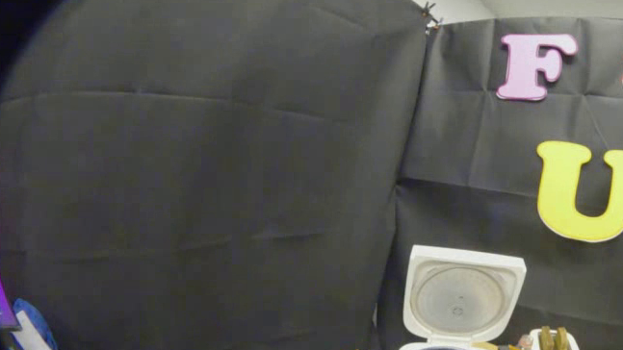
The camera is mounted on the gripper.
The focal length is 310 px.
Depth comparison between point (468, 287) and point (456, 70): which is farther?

I'd go with point (456, 70).

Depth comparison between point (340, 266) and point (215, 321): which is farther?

I'd go with point (340, 266).

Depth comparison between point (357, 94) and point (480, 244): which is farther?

I'd go with point (357, 94).

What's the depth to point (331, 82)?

1004 millimeters or so.

